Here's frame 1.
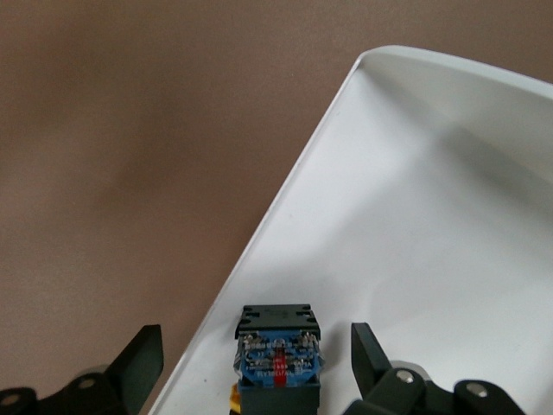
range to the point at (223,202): 0.305 m
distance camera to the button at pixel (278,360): 0.138 m
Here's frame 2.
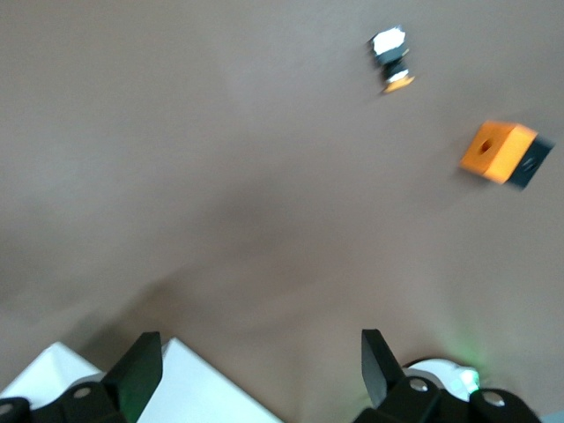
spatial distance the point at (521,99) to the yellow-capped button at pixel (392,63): 0.212 m
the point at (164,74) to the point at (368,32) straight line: 0.296 m
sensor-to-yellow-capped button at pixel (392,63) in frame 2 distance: 0.465 m
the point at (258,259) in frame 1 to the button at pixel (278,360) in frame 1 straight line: 0.048 m
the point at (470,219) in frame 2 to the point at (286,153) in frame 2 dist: 0.327 m
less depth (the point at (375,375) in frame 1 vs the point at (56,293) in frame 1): the point at (375,375) in frame 1
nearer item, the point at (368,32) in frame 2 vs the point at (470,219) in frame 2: the point at (368,32) in frame 2
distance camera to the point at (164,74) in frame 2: 0.489 m
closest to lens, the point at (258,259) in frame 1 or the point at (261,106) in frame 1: the point at (258,259) in frame 1
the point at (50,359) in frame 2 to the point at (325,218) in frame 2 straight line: 0.455 m
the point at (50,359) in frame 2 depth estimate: 0.480 m
